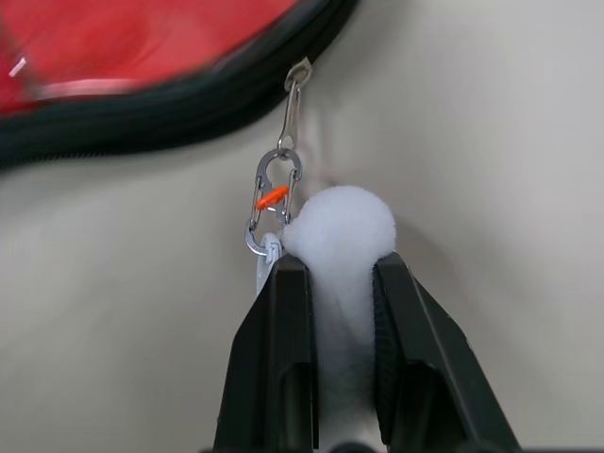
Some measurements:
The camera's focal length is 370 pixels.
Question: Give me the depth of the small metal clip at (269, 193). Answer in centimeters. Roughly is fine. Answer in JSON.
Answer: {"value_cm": 12}

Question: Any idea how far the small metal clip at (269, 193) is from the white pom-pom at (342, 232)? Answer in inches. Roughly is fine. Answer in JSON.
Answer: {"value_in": 2}

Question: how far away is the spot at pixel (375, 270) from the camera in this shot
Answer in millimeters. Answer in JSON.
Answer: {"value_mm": 77}

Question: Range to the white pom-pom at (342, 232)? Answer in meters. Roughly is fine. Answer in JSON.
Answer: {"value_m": 0.08}

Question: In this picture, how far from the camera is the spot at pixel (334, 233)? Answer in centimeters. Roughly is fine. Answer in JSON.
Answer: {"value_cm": 8}

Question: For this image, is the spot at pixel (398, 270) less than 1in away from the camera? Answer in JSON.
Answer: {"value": false}

